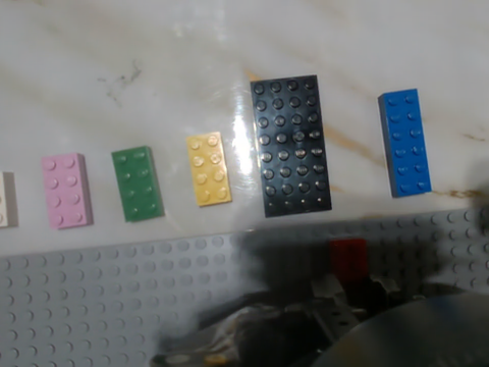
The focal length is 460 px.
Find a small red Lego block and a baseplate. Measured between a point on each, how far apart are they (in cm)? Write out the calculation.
Small red Lego block: pixel (349, 265), depth ≈ 21.4 cm
Baseplate: pixel (77, 307), depth ≈ 21.1 cm
Difference across the image ≈ 12.6 cm
Depth difference = 21.4 − 21.1 = 0.3 cm
Straight-line distance = √(difference across the image² + depth difference²) = √(12.6² + 0.3²) = 12.6 cm
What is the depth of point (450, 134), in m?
0.224
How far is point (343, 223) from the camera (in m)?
0.220
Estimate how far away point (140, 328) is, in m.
0.213
